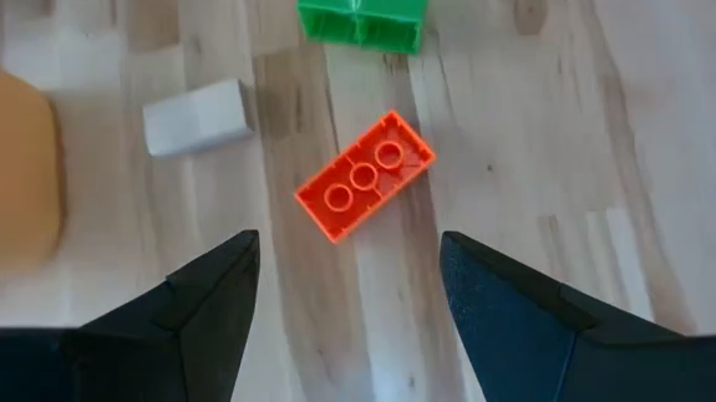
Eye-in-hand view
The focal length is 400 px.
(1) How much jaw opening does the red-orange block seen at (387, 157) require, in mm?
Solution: 32 mm
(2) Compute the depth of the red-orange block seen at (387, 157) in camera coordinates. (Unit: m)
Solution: 0.198 m
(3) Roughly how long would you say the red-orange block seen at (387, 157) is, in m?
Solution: 0.064 m
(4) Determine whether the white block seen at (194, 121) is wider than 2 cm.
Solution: yes
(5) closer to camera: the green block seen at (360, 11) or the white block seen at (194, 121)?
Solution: the green block
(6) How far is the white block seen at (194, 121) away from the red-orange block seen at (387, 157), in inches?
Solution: 4.3 in
